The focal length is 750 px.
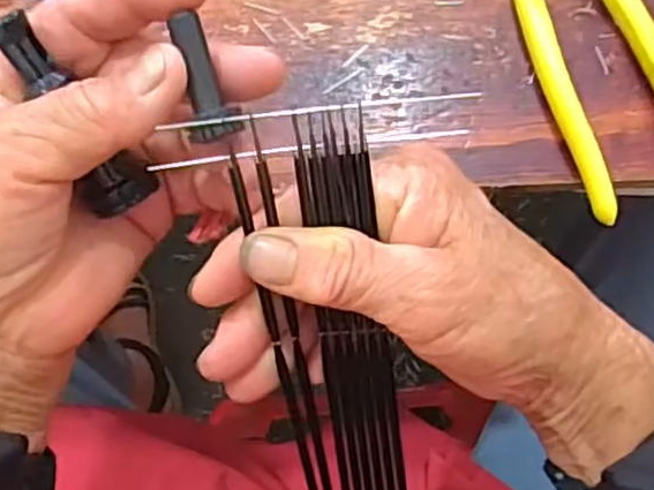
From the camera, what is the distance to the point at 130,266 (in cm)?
27.2

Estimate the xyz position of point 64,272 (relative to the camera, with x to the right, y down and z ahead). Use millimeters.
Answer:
(-84, 10, 250)

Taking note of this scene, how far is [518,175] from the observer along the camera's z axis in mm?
332

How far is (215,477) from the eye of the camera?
0.501 m

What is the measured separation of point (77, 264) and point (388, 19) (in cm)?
17.6

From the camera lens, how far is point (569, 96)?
1.044ft

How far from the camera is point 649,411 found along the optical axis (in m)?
0.248

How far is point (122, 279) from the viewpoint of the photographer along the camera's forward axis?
268 mm

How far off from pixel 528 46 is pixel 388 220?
0.135m

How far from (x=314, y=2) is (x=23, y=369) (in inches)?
7.79

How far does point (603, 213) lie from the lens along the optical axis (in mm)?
313

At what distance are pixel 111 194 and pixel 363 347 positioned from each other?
10.0 cm

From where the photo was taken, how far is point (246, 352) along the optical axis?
10.24 inches

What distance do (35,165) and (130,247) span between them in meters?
0.059

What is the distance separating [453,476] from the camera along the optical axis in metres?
0.491

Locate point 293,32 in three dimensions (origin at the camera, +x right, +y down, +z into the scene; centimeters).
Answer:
(-1.4, -9.3, 34.1)

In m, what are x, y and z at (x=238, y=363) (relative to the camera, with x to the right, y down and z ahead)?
(-0.030, 0.041, 0.261)
